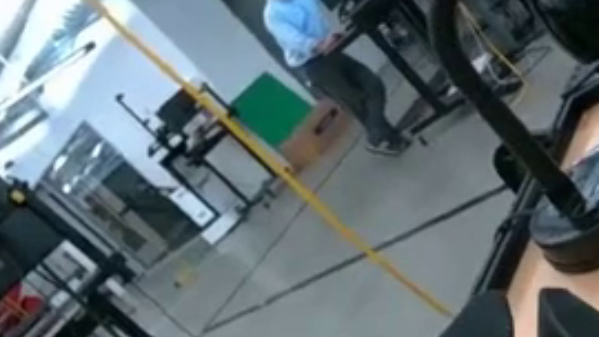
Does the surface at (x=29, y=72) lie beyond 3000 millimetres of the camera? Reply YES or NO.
YES.
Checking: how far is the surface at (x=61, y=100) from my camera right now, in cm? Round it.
482 centimetres or so.
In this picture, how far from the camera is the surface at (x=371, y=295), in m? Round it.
Around 3.35 metres.
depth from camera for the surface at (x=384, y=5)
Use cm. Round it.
About 413 centimetres from the camera.
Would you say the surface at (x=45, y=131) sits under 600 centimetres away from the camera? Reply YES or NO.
YES.
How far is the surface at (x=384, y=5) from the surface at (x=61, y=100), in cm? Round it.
It's about 211 centimetres.
